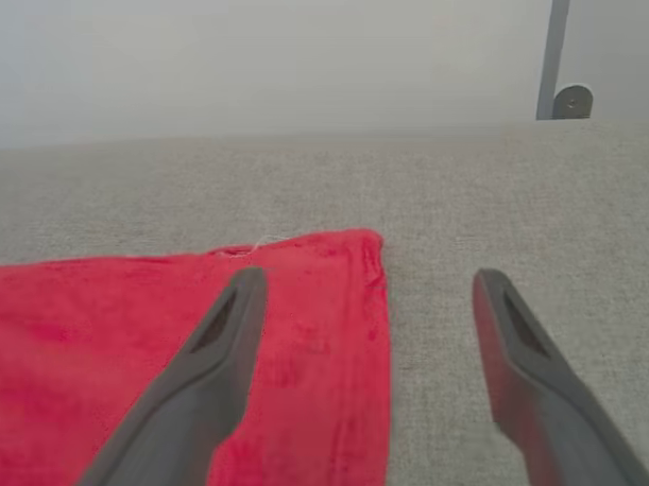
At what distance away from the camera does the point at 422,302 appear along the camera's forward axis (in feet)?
0.748

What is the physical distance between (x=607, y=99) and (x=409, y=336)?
453 millimetres

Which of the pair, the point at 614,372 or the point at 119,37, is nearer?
the point at 614,372

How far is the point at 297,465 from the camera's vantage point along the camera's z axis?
18.5 centimetres

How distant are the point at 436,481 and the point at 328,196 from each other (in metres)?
0.159

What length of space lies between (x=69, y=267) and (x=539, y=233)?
0.760ft

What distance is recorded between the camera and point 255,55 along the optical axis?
52.6 cm

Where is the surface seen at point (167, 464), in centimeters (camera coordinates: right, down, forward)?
(-2.0, 2.8, 7.1)

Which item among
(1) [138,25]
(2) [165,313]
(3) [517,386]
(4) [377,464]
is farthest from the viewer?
(1) [138,25]

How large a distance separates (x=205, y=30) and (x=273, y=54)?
0.070 metres

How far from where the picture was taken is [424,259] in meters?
0.247

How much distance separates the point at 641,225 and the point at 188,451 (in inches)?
9.85

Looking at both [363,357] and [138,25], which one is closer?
[363,357]

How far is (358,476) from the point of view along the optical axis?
181 millimetres

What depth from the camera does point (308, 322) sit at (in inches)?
8.70

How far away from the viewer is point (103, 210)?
1.022 feet

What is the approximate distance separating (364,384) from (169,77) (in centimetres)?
45.6

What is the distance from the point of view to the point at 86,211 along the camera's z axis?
1.024ft

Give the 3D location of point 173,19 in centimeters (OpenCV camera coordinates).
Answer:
(-14.9, -22.1, 50.8)

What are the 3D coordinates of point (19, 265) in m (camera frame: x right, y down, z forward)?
(-0.155, 0.011, 0.278)

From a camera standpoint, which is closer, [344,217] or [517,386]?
[517,386]

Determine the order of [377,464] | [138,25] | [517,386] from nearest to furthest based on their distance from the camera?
[517,386] < [377,464] < [138,25]

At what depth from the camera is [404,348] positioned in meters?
0.213
